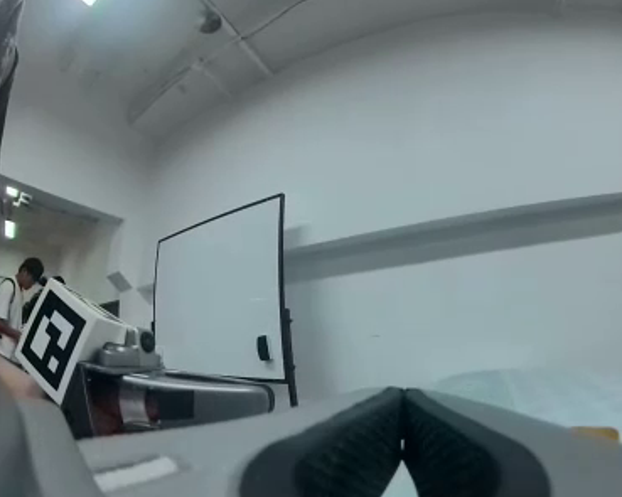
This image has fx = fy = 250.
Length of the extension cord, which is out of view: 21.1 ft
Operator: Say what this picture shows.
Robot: It shows a gripper's view of a pale-walled room with a whiteboard, a black-and-white square marker and people in the background at the left.
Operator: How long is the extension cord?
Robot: The extension cord is 21.1 ft long.
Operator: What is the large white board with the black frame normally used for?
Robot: It is normally used for writing and drawing on with dry-erase markers.
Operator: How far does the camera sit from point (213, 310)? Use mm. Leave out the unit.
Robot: 1437
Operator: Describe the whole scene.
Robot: The view looks up from a low angle into a room with pale walls, with a black-framed whiteboard standing near the middle. At the left are a white box-like object with a black-and-white square marker, a grey and black device, and people in the background. Dark gripper fingers meet at the bottom of the view.
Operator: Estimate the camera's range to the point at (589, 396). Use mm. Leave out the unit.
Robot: 349
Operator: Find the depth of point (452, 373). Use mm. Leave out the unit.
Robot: 986
